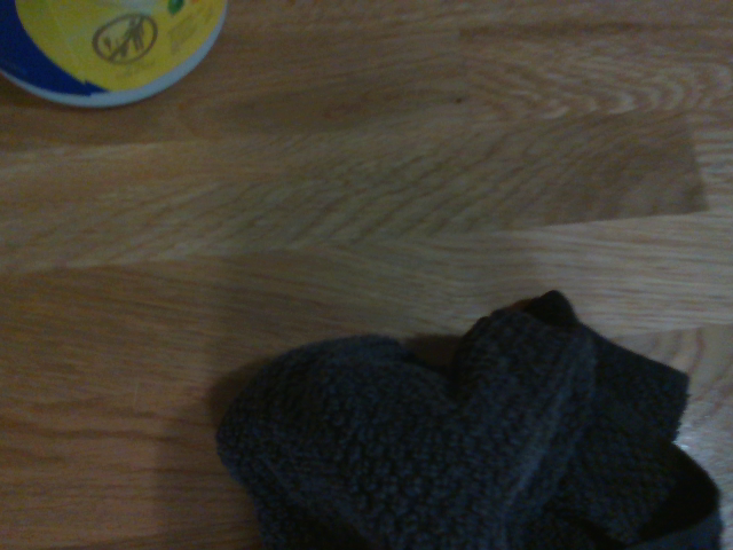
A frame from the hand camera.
distance from camera to pixel <221, 56> (metres)	0.283
nearest pick (pixel <85, 470>, pixel <593, 54>)	pixel <85, 470>
depth at pixel <457, 293> (metres)	0.267
pixel <246, 100> range from camera (metres)	0.279
pixel <246, 100> distance from pixel <276, 102> (metres)	0.012
pixel <591, 31> depth value (metres)	0.306
